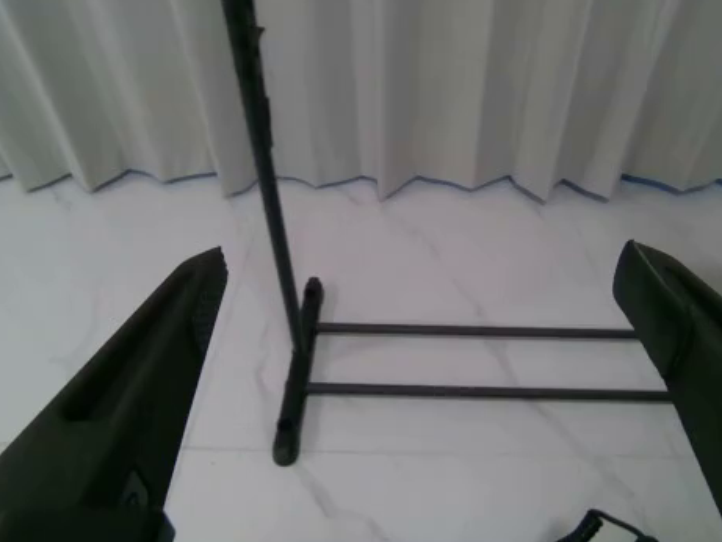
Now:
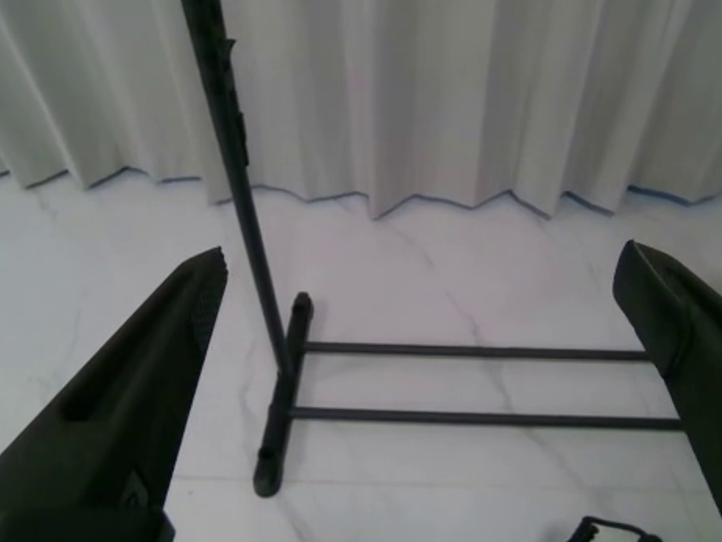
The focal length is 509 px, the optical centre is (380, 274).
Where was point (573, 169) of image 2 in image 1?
[568, 158]
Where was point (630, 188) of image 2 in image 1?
[623, 177]
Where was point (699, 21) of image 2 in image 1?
[689, 16]
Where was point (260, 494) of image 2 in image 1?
[279, 463]
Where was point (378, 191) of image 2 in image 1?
[385, 177]
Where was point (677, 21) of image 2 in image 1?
[669, 16]
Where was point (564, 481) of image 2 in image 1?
[567, 449]
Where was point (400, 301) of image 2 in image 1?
[406, 285]
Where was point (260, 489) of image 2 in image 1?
[279, 458]
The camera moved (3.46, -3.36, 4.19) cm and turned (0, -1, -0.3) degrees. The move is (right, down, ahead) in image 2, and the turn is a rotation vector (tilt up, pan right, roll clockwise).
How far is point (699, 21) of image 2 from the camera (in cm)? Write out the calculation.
In image 1: (689, 16)
Lens distortion: small
Corrected for the turn = (689, 16) rotated by (0, 1, 0.3) degrees = (703, 15)
Parallax in y = 15 - 21 = -6 px, too small to triangulate
Depth ~ 105.9 cm
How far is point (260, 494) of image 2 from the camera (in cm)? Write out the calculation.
In image 1: (279, 463)
Lens distortion: small
Corrected for the turn = (279, 463) rotated by (0, 1, 0.3) degrees = (287, 462)
Parallax in y = 462 - 494 = -32 px
Pixels from centre = 462 - 274 = 188 px
Depth = (focal length * move down - pixels from centre * move ahead) / parallax = (509 * (-3.36) - 188 * 4.19) / (-32) = (-1710.24 - 787.72) / (-32) = -2497.96 / (-32) = 78.1 cm
